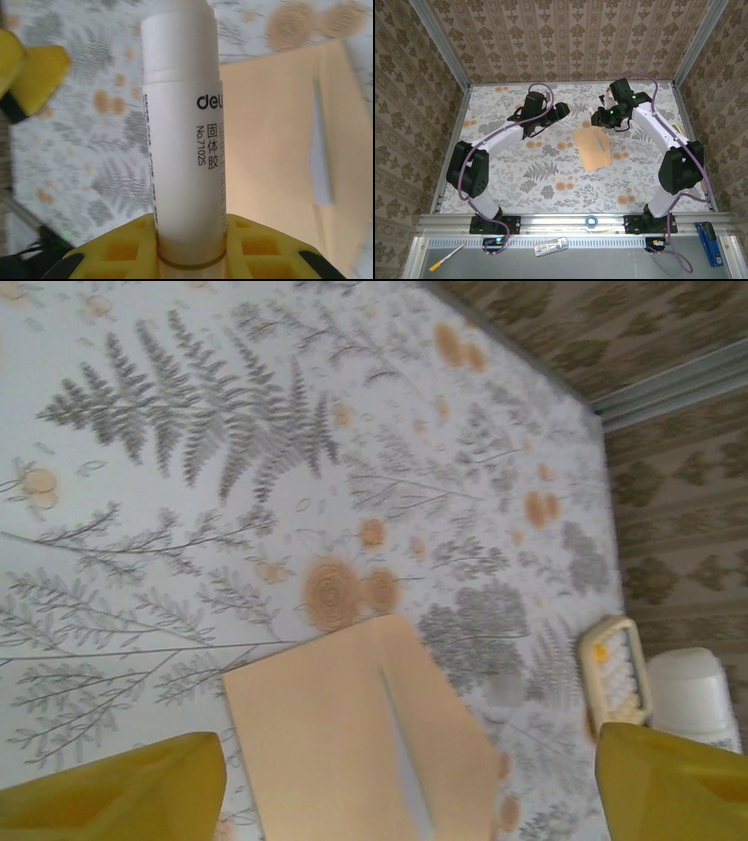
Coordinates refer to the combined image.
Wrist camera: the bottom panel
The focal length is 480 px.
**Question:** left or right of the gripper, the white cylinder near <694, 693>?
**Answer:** right

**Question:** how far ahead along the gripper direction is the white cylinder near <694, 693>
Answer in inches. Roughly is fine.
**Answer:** about 2 inches

